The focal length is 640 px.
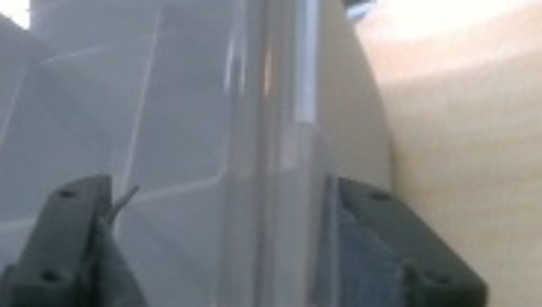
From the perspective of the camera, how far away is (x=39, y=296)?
69mm

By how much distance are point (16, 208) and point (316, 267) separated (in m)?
0.137

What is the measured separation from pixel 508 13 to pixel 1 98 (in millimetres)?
179

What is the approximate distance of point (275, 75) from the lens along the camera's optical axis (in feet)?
0.436

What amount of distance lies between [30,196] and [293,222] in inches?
5.03

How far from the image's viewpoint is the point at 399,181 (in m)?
0.209

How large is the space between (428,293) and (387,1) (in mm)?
190

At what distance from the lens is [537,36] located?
0.214 m

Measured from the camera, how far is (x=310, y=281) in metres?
0.099

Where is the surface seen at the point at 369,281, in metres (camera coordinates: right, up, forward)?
(0.013, -0.017, 0.088)

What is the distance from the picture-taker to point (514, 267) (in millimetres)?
180

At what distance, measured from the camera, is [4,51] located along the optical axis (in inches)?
9.50

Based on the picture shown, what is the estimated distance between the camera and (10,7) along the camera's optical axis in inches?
9.70

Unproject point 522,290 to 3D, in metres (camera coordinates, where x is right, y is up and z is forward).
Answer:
(0.063, -0.035, 0.176)

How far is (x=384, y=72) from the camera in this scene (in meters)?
0.234

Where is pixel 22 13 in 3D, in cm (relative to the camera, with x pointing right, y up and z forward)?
(-9.8, 5.5, 24.2)
